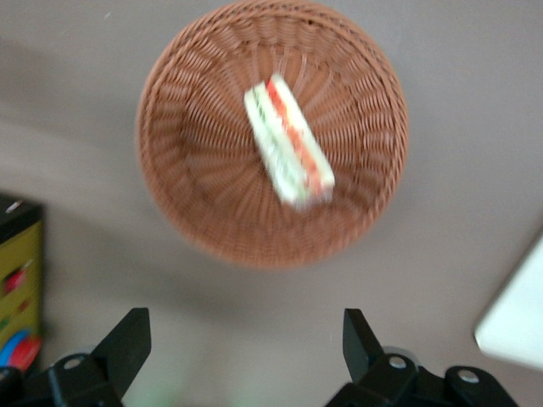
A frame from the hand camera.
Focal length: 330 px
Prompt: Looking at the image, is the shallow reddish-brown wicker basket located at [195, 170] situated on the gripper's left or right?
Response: Left.

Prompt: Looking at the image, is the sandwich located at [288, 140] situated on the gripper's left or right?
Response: Right.

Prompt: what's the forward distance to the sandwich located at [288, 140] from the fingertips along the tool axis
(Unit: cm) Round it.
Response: Around 17 centimetres.

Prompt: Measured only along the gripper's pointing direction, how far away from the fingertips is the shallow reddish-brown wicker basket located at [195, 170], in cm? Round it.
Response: Around 26 centimetres.

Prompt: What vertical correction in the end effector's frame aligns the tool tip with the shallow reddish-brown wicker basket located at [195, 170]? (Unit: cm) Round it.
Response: 6 centimetres up.

